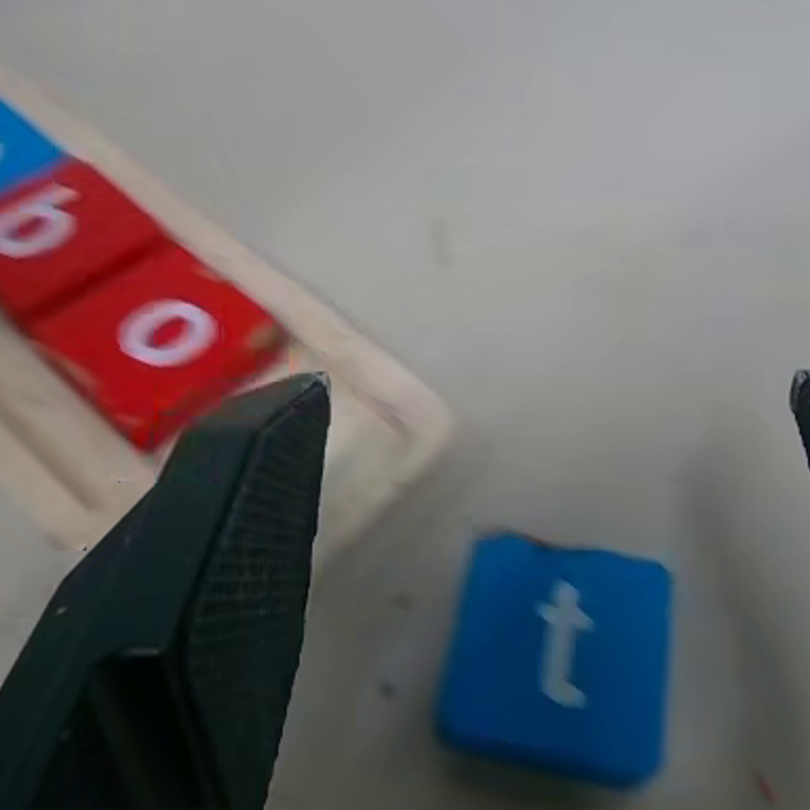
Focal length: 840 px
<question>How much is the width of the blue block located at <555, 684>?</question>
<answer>2.9 centimeters</answer>
